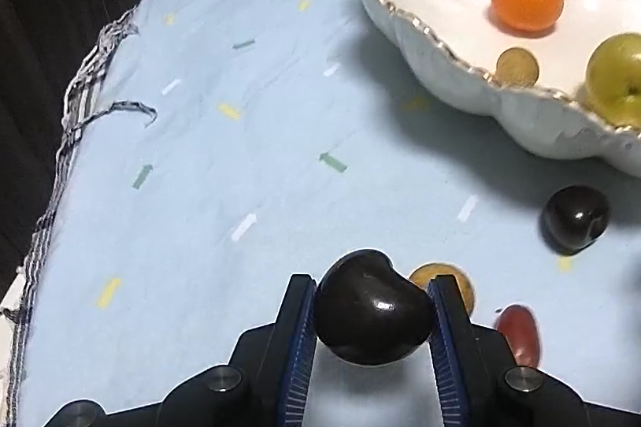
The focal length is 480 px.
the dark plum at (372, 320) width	2.7 cm.
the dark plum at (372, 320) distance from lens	10.3 cm.
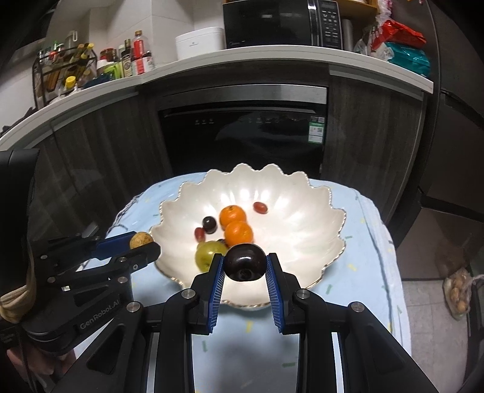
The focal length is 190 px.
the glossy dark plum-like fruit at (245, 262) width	2.7 cm.
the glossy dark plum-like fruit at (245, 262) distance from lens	10.7 cm.
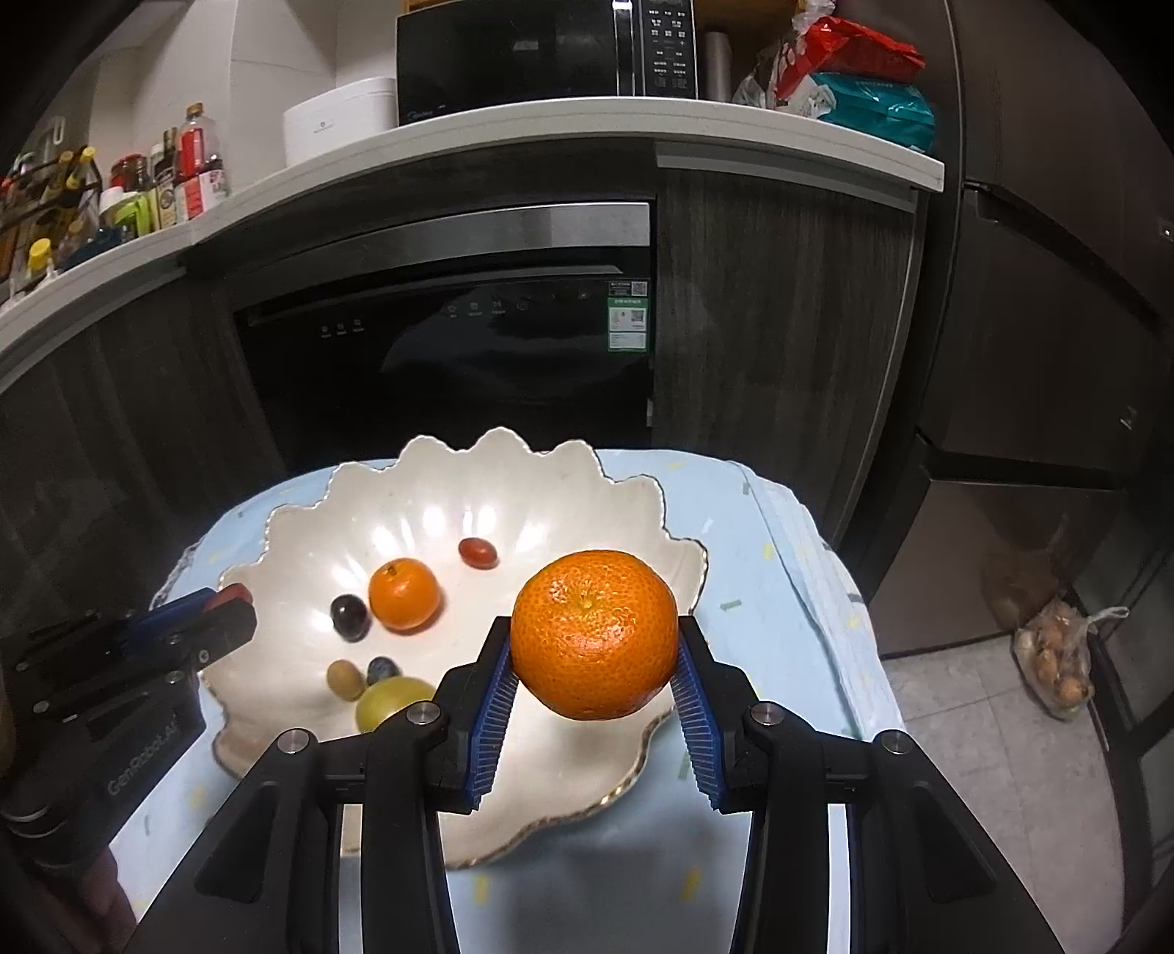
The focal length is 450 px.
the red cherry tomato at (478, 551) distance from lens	29.3 cm.
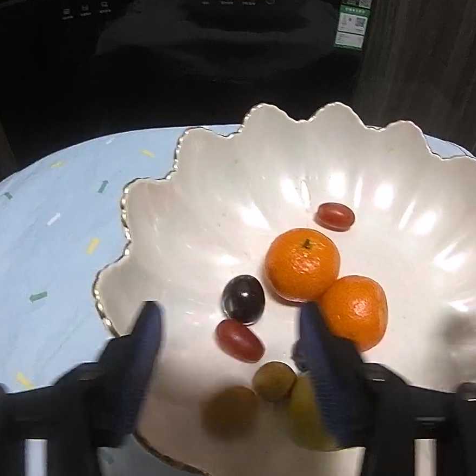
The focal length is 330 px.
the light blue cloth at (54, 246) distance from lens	23.0 cm.
